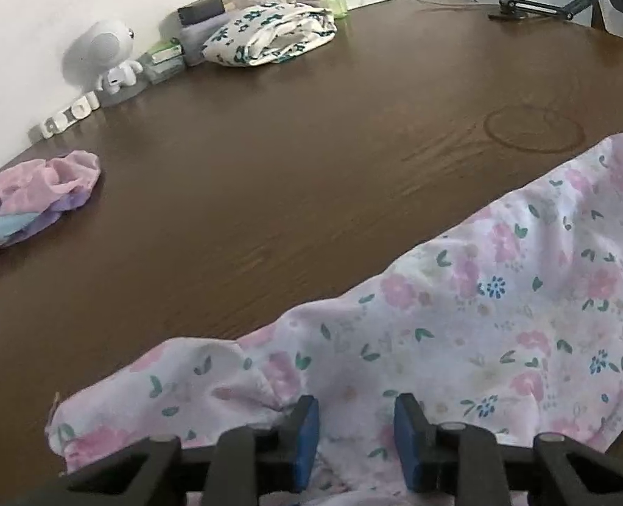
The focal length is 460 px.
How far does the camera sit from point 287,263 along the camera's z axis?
0.25 meters

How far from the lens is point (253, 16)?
0.58 m

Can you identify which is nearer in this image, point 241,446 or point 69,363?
point 241,446

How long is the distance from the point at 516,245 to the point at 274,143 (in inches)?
9.31

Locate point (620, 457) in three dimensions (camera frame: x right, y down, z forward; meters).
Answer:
(0.116, 0.075, 0.128)

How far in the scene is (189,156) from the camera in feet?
1.30

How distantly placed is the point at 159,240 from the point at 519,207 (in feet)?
0.76

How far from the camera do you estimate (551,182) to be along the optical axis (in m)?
0.20

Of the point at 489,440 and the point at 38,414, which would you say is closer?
the point at 489,440

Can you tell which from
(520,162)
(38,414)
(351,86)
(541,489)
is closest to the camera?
(541,489)

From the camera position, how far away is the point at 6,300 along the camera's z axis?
0.31 metres

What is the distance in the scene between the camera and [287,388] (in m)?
0.15

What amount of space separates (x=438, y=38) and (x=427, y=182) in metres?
0.34

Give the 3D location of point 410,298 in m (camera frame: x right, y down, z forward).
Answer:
(0.039, 0.018, 0.175)

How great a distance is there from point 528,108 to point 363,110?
141 millimetres

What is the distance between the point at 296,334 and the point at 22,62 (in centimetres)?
71.3

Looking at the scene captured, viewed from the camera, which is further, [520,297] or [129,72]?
[129,72]

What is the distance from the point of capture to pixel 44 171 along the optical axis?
374 mm

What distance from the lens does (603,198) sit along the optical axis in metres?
0.20

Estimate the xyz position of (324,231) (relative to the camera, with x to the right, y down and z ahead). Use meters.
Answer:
(0.007, -0.013, 0.267)

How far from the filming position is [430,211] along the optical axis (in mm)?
259

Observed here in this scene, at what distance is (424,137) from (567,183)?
143mm

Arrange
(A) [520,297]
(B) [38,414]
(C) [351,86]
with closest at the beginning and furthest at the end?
(A) [520,297]
(B) [38,414]
(C) [351,86]
